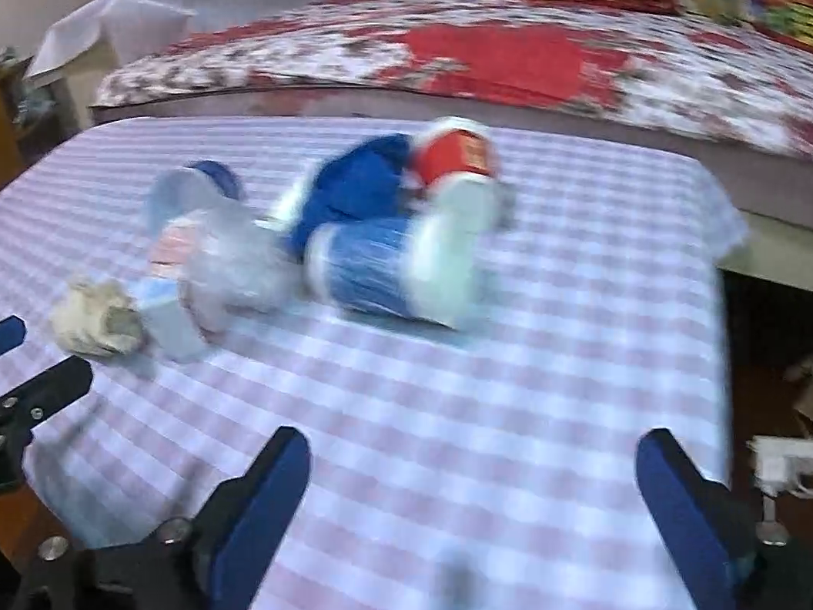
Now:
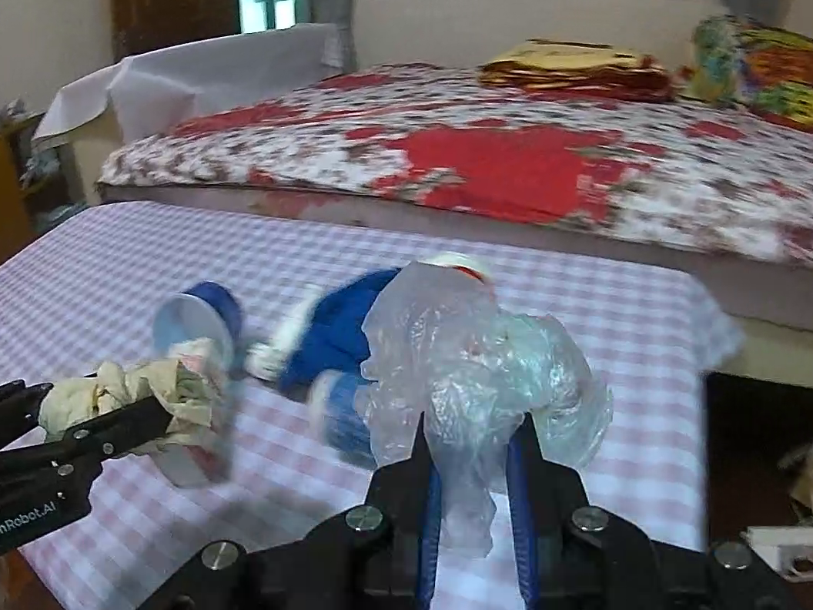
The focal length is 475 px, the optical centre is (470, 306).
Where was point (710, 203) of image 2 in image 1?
[717, 92]
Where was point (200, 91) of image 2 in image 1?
[195, 12]
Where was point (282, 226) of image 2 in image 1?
[282, 122]
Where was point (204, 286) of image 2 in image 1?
[203, 163]
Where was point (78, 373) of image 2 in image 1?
[71, 275]
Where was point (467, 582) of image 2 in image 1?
[478, 434]
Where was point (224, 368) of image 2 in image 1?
hidden
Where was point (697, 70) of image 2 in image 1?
out of view
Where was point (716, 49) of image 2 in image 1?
out of view
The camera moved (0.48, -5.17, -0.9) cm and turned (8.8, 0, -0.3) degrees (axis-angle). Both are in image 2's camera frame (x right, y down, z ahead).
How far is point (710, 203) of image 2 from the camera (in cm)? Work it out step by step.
In image 1: (717, 92)
Lens distortion: too large to triangulate
Depth: about 48.7 cm
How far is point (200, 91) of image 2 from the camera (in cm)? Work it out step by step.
In image 1: (195, 12)
Lens distortion: too large to triangulate
Depth: about 112.0 cm
